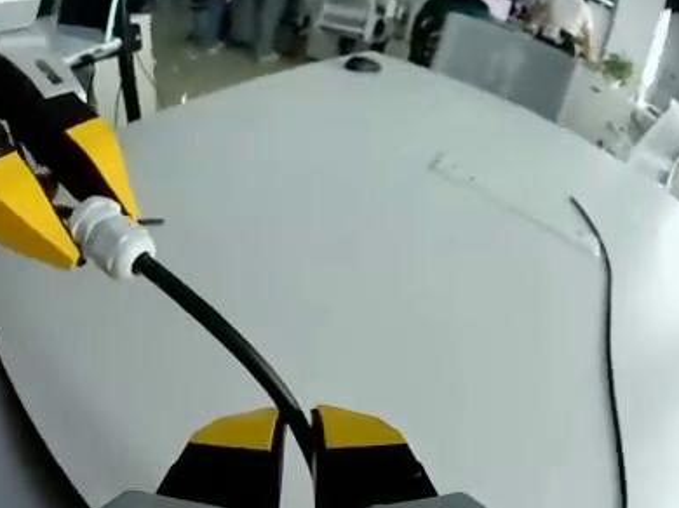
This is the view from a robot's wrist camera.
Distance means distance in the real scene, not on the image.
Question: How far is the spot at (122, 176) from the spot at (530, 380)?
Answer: 35.0 cm.

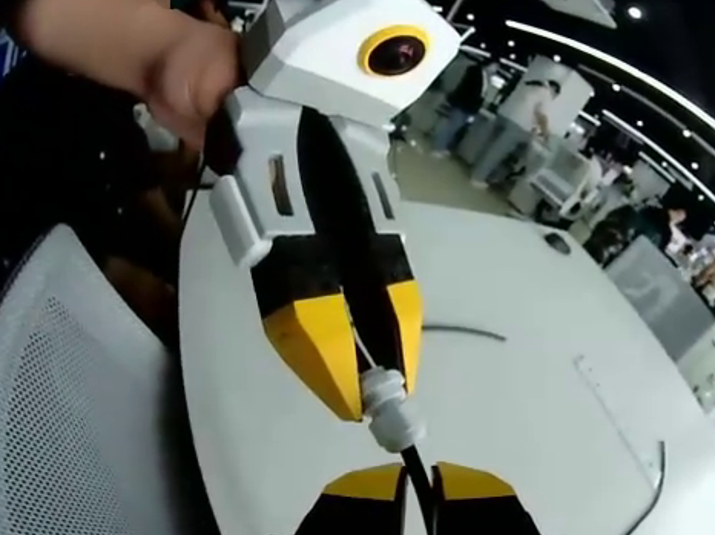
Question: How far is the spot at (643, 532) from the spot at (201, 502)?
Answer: 58.8 cm.

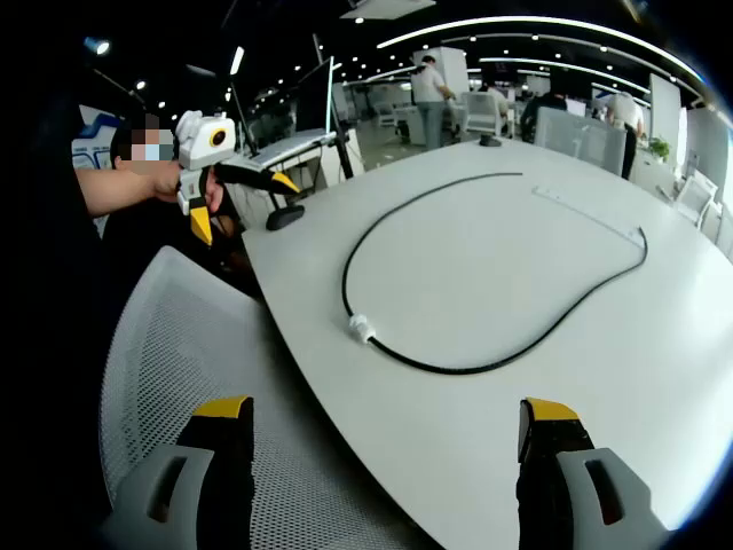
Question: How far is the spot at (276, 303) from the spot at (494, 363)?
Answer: 29.1 cm.

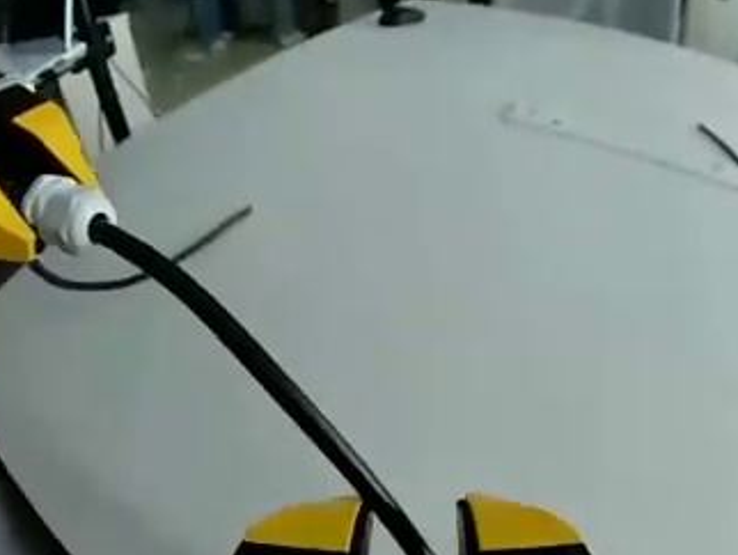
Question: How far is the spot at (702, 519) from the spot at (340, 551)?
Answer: 23.4 cm.

